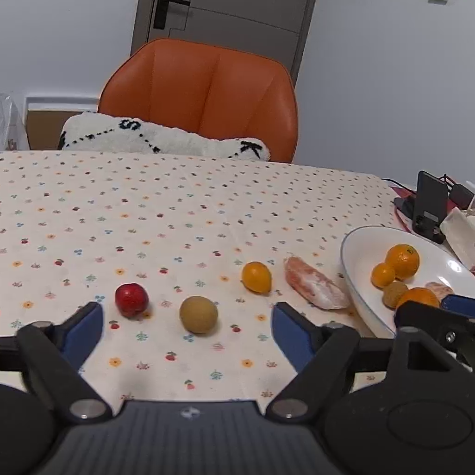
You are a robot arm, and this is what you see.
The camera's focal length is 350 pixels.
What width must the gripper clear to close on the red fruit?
24 millimeters
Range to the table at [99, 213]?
346 millimeters
